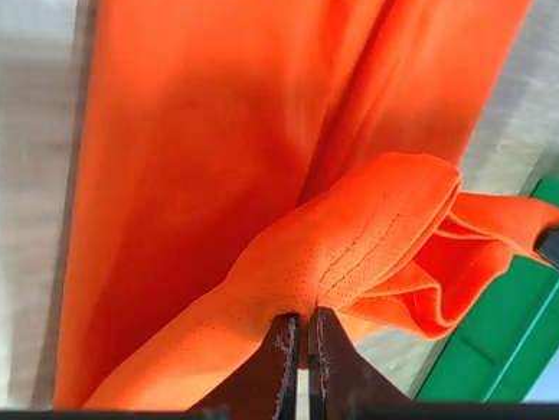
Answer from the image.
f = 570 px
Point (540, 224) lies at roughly 0.258 metres from the camera.
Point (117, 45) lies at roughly 0.163 metres from the camera.
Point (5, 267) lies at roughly 0.180 metres from the camera.
